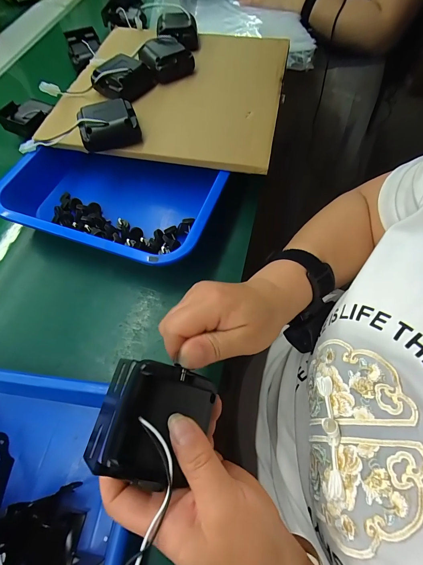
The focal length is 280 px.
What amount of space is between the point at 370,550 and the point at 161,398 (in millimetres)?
147

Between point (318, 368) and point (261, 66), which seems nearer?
point (318, 368)

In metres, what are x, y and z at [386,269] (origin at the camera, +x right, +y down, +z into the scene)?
(0.137, -0.011, 0.223)

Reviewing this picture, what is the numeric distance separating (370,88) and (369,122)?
14.9 centimetres

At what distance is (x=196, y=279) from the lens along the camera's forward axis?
1.115 ft

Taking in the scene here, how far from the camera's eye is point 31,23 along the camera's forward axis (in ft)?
2.261

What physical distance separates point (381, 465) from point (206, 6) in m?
0.900

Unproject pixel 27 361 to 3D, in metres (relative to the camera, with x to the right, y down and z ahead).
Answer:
(-0.183, 0.078, 0.283)

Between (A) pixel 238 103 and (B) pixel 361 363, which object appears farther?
(A) pixel 238 103

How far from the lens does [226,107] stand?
38.8 centimetres

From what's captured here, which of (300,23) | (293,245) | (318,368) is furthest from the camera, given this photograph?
(300,23)

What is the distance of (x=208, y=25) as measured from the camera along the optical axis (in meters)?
0.644

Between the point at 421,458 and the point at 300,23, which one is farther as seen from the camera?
the point at 300,23

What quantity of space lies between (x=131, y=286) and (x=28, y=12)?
0.803 m

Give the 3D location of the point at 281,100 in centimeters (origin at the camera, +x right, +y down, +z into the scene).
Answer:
(10.3, -26.9, 42.1)

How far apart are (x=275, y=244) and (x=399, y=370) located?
4.024 ft

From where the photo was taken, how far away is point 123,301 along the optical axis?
323 millimetres

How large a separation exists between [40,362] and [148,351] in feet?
0.343

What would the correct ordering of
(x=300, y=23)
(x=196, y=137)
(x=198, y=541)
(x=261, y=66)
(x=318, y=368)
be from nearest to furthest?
(x=198, y=541) < (x=318, y=368) < (x=196, y=137) < (x=261, y=66) < (x=300, y=23)

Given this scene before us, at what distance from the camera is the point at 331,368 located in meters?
0.225

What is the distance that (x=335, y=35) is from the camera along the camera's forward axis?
619mm

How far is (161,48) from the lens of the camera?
0.423m

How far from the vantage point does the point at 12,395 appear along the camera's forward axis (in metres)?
0.275
